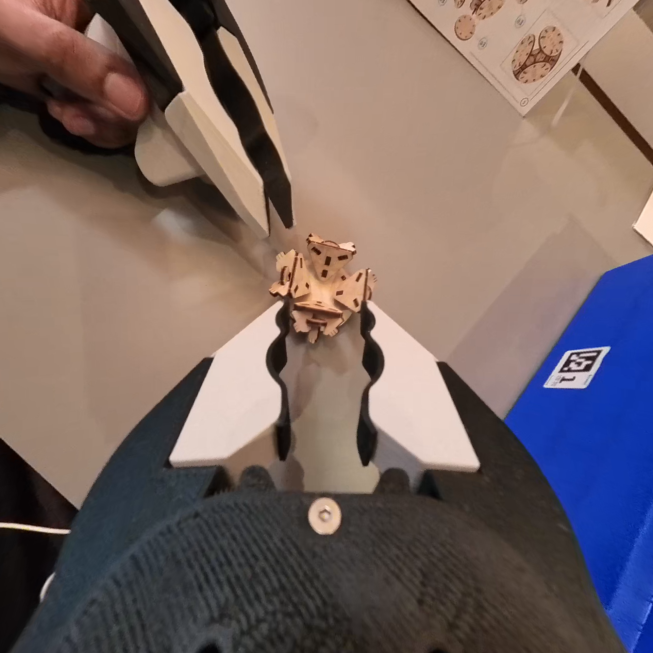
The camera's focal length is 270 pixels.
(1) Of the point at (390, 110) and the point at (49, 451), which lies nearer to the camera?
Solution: point at (49, 451)
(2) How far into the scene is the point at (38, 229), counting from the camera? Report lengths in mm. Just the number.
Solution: 166
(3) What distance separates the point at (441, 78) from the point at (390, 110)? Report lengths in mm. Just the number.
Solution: 72
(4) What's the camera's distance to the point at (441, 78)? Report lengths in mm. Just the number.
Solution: 259
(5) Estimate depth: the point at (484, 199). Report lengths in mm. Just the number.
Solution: 247
